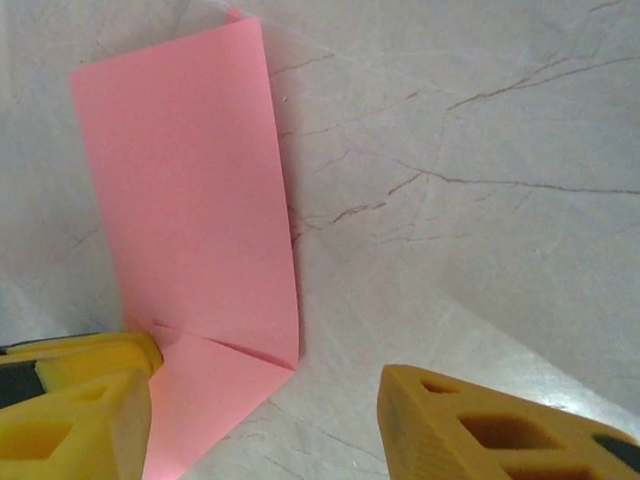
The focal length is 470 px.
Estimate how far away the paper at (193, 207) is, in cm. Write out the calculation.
True size ~ 13.6 cm
Edge pixels: (163, 44), (235, 425)
Size in the image = sqrt((235 - 163)**2 + (425 - 44)**2) = 388 px
Depth = focal length * true size / size in the image = 470 * 13.6 / 388 = 16.5 cm
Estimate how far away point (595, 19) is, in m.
0.081
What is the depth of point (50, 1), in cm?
19.7
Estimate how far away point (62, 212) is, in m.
0.228
